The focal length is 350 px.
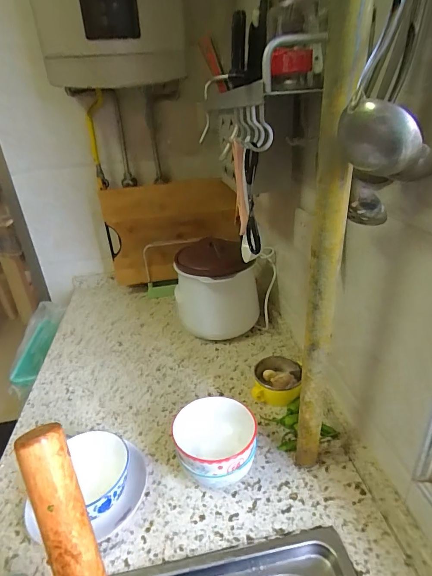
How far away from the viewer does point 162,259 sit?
3.495ft

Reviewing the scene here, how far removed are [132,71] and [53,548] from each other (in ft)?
2.745

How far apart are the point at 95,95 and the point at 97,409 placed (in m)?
0.790

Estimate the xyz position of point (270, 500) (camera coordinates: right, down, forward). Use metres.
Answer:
(0.080, 0.313, 0.509)

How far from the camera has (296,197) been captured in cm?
77.3

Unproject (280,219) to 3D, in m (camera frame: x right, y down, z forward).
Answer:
(0.163, -0.174, 0.875)

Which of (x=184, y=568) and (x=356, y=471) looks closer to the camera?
(x=184, y=568)

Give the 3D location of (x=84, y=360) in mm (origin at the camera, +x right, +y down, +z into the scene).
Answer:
(-318, 176, 838)

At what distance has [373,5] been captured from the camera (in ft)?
0.855

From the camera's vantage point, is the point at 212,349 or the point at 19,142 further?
the point at 19,142

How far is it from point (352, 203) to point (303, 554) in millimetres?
439

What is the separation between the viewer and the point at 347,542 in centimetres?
45.3

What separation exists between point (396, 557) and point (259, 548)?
0.170 metres

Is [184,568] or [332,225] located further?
[184,568]

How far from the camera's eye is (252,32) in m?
0.550

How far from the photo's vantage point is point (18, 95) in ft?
2.938

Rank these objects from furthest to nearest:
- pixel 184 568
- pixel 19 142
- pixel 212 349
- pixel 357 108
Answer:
pixel 19 142, pixel 212 349, pixel 184 568, pixel 357 108

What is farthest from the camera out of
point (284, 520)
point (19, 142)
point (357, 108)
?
point (19, 142)

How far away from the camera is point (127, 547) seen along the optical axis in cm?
46.6

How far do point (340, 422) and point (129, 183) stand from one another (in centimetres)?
83.0

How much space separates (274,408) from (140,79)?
2.510 ft

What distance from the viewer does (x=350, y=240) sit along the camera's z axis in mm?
567

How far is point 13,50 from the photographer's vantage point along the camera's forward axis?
0.835 meters
